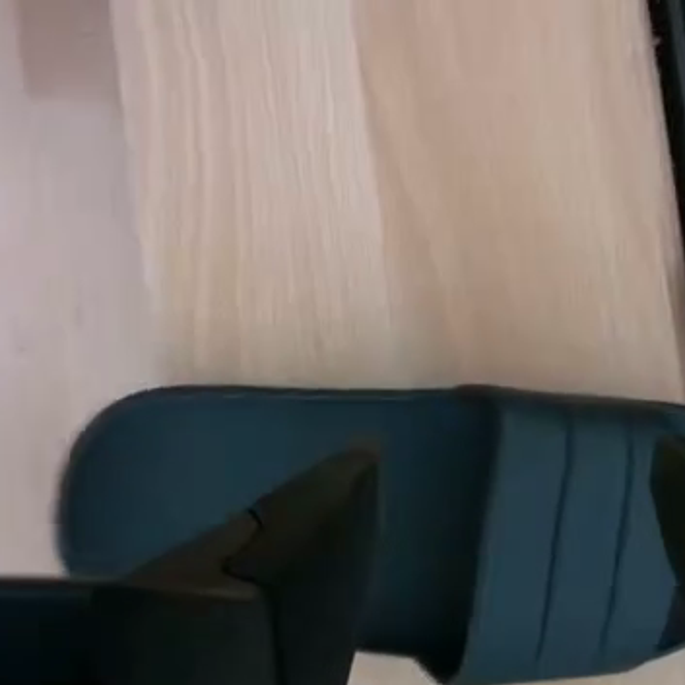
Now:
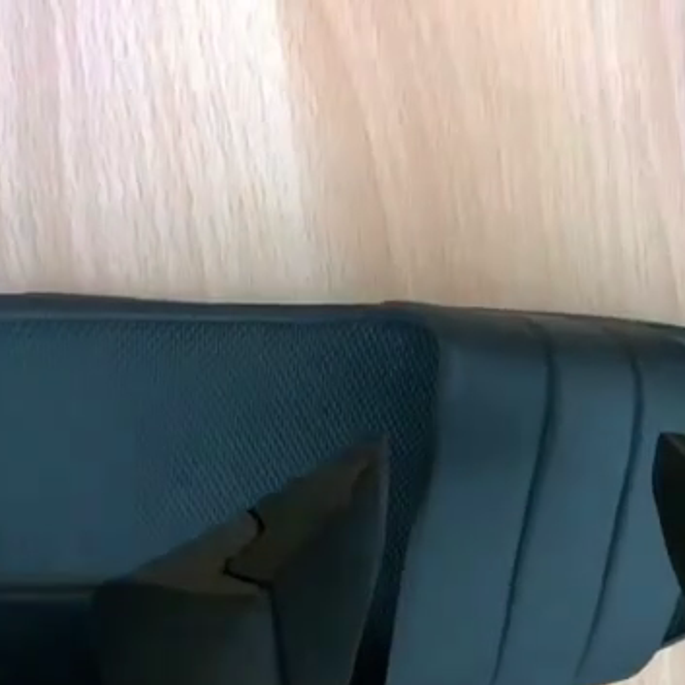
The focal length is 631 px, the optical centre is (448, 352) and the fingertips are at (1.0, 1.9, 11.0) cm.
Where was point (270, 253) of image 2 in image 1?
[370, 354]
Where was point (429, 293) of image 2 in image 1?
[488, 379]
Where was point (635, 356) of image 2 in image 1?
[629, 420]
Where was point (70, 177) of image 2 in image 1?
[240, 309]
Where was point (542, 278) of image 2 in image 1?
[566, 368]
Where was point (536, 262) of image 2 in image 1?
[561, 357]
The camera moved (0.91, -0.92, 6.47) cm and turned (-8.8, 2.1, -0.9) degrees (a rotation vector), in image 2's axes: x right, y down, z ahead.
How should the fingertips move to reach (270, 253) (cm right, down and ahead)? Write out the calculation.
In image 1: (370, 354)
Lens distortion: small
With the camera's turn undone = (370, 354) rotated by (8.8, -2.1, 0.9) degrees = (346, 255)
Disparity in x = 346 - 270 = 76 px
Pixels from centre = 346 - 448 = -102 px
Depth = (focal length · move right - pixels from centre · move ahead) / disparity = (631 · 0.91 - (-102) · 6.47) / 76 = (574.21 - (-659.94)) / 76 = 1234.15 / 76 = 16.2 cm
Right of the camera = (x - centre x) · depth / focal length = (270 - 448) · 16.2 / 631 = -4.6 cm
Down from the camera = (y - centre y) · depth / focal length = (253 - 352) · 16.2 / 631 = -2.5 cm
Offset = (right, down, depth) - fingertips = (-4.6, -2.5, 16.2) - (1.0, 1.9, 11.0) = (-5.6, -4.4, 5.2) cm
Between the fingers? no
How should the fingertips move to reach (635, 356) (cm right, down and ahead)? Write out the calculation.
In image 1: (629, 420)
Lens distortion: small
With the camera's turn undone = (629, 420) rotated by (8.8, -2.1, 0.9) degrees = (603, 325)
Disparity in x = 603 - 635 = -32 px
Pixels from centre = 603 - 448 = 155 px
Depth = (focal length · move right - pixels from centre · move ahead) / disparity = (631 · 0.91 - 155 · 6.47) / (-32) = (574.21 - 1002.85) / (-32) = -428.64 / (-32) = 13.4 cm
Right of the camera = (x - centre x) · depth / focal length = (635 - 448) · 13.4 / 631 = 4.0 cm
Down from the camera = (y - centre y) · depth / focal length = (356 - 352) · 13.4 / 631 = 0.1 cm
Offset = (right, down, depth) - fingertips = (4.0, 0.1, 13.4) - (1.0, 1.9, 11.0) = (3.0, -1.8, 2.4) cm
Between the fingers? no
